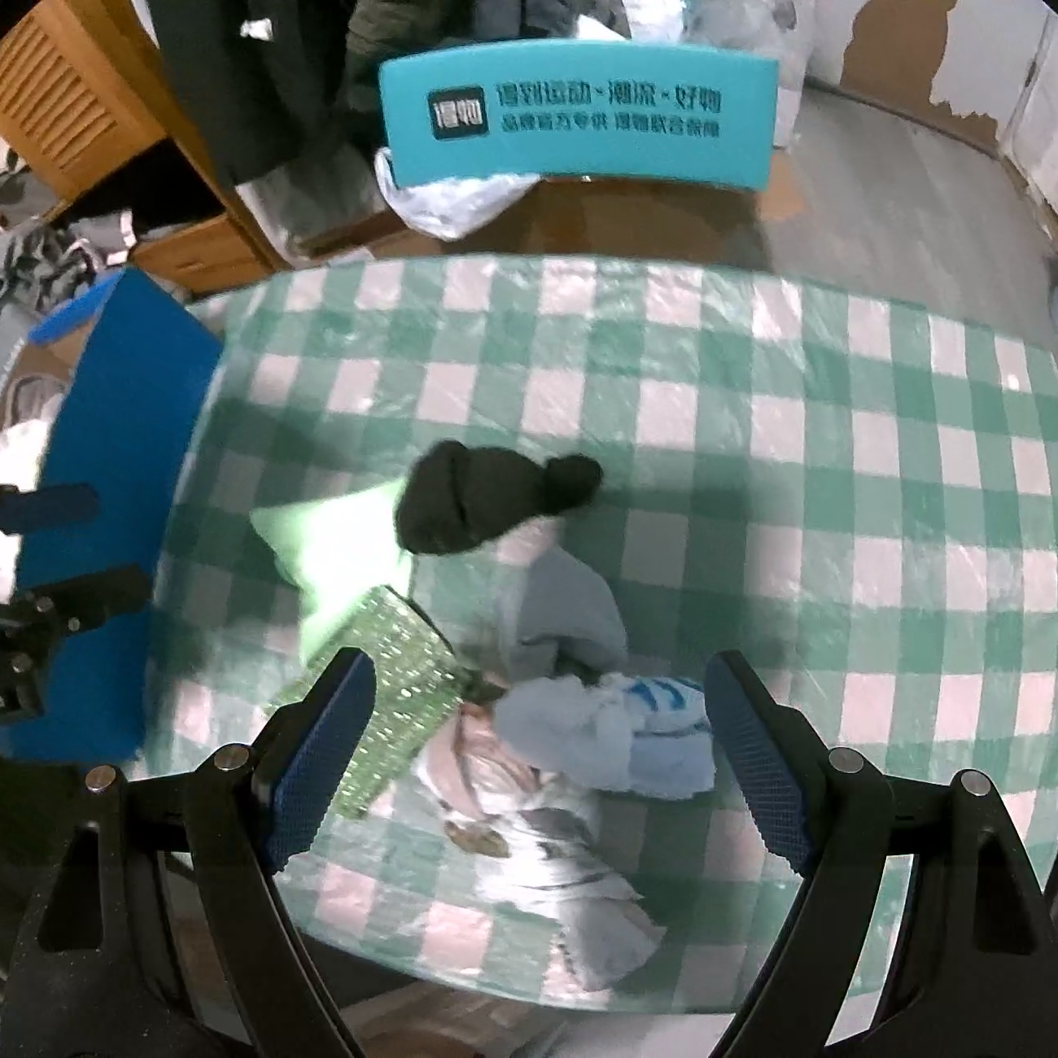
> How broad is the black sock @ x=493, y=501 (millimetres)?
Roughly 42 mm
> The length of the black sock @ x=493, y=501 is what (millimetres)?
Roughly 76 mm
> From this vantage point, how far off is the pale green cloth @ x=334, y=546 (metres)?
Roughly 0.242 m
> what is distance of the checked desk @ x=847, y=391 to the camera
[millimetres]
Roughly 232 mm
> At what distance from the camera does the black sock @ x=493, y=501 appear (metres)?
Roughly 0.216 m
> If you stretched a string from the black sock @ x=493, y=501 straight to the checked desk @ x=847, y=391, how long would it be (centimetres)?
Roughly 19.9 cm
